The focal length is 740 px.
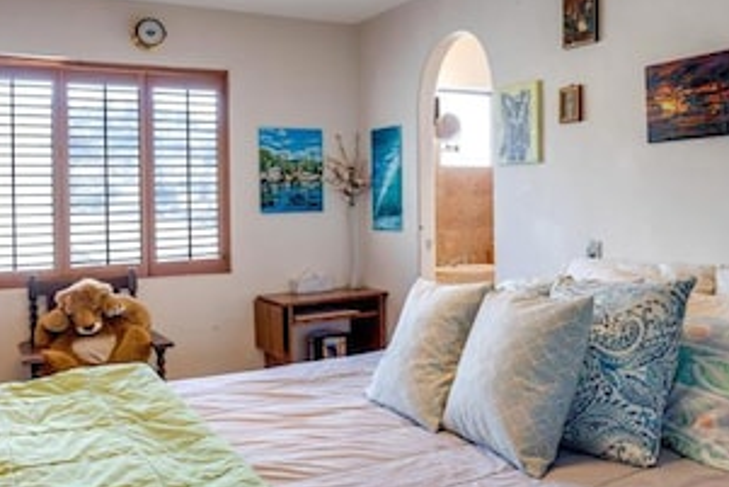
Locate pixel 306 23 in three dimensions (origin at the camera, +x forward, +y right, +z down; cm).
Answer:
(474, -36, -142)

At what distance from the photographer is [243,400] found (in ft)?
7.98

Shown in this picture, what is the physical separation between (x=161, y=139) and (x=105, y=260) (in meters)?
0.76

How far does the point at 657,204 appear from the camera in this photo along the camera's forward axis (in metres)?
2.69

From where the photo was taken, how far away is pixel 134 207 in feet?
14.6

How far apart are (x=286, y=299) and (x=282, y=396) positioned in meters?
2.01

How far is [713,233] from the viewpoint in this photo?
2.49 metres

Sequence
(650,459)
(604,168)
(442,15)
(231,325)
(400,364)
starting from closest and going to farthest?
(650,459), (400,364), (604,168), (442,15), (231,325)

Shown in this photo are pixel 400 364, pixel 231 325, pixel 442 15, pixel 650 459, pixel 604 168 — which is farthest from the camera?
pixel 231 325

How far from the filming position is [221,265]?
4.63m

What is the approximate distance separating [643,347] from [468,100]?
3.91 metres

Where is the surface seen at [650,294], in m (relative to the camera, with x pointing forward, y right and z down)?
(1.91, 0.76, 0.13)

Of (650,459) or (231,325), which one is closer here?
(650,459)

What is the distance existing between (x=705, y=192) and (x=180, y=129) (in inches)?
122

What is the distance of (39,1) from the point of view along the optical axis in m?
4.09

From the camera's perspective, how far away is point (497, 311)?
2038 millimetres

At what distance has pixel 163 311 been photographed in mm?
4479

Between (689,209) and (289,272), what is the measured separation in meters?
2.78

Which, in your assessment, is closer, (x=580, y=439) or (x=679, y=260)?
(x=580, y=439)

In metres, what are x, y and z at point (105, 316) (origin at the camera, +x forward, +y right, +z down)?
(3.84, -1.26, 0.35)

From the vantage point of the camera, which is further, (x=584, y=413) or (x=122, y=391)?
(x=122, y=391)

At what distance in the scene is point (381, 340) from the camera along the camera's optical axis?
461cm

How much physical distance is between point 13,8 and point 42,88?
16.9 inches
